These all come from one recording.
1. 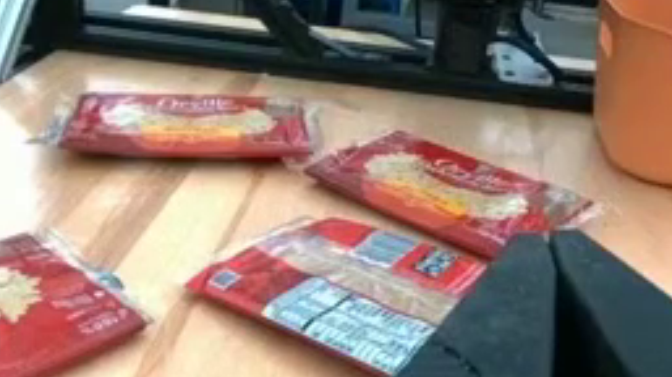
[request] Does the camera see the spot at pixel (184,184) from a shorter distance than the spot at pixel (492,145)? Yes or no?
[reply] Yes.
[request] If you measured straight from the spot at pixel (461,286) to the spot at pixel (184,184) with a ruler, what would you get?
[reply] Approximately 204 mm.
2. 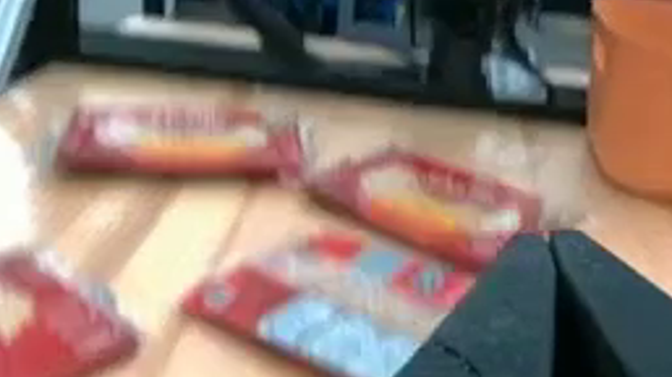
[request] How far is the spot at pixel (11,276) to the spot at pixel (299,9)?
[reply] Around 2557 mm, point to point.
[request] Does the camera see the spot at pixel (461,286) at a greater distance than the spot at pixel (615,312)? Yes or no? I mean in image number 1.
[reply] Yes.
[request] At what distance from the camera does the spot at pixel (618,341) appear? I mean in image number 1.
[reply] I'd say 73 mm.
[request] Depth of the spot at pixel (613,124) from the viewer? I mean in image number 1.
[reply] That's 594 mm.
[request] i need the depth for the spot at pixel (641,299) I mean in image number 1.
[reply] 81 mm or so.
